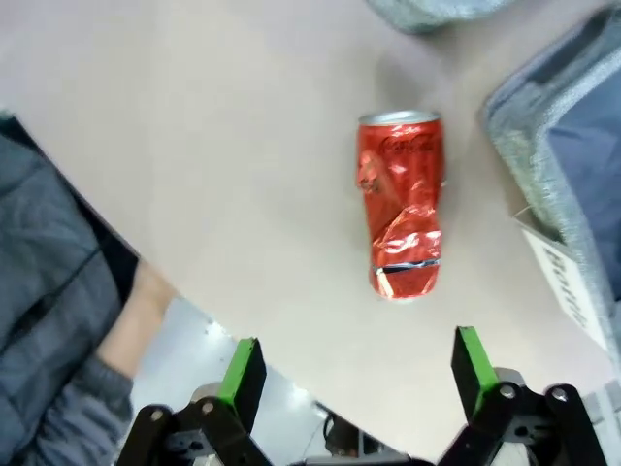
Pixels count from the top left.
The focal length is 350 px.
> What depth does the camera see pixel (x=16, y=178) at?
27.3 centimetres
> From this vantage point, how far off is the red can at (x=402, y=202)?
19.9 centimetres
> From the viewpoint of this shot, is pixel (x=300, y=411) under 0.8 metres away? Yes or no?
no
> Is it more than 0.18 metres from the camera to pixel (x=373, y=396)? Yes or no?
yes
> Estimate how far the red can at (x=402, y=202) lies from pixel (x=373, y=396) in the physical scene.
26.9 centimetres
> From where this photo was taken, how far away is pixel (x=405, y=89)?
20.7 centimetres
